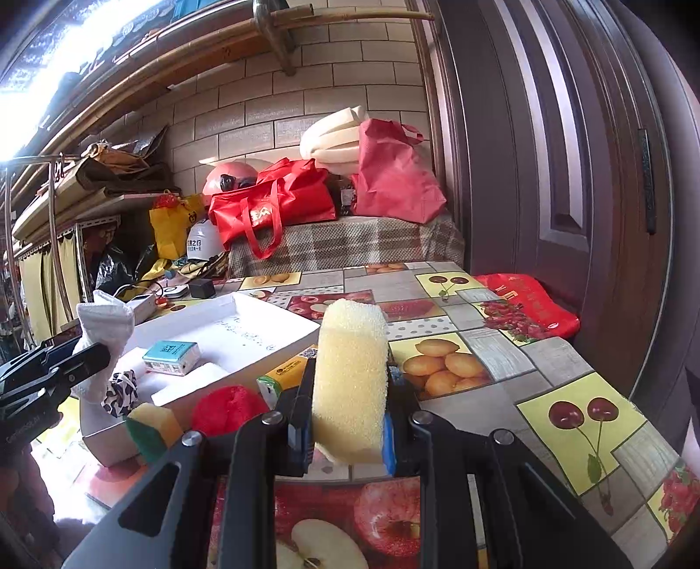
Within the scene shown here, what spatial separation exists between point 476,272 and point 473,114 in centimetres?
49.6

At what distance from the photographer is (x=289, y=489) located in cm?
15.4

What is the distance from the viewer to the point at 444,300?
45.6 cm

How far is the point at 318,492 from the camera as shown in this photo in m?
0.152

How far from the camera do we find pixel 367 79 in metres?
0.886

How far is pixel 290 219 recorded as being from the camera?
76.6cm

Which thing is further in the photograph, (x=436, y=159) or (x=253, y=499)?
(x=436, y=159)

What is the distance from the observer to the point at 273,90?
905 millimetres

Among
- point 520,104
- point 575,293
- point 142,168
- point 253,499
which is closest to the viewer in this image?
point 253,499

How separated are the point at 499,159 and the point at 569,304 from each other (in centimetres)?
46.9

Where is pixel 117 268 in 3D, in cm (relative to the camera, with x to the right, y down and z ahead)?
(-93.7, -11.7, 80.6)

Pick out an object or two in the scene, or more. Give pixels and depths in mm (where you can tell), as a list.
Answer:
- patterned cloth (122,389): 205 mm
- yellow sponge (350,376): 83 mm
- brown door (568,174)
- box (271,321): 392 mm

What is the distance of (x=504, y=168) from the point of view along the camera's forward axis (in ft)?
2.147

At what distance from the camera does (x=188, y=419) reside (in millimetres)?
200

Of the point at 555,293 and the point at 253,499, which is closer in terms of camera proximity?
the point at 253,499

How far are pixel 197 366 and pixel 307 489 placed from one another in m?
0.231

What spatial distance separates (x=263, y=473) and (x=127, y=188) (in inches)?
43.91

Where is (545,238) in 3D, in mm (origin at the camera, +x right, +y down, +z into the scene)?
(543, -160, 580)
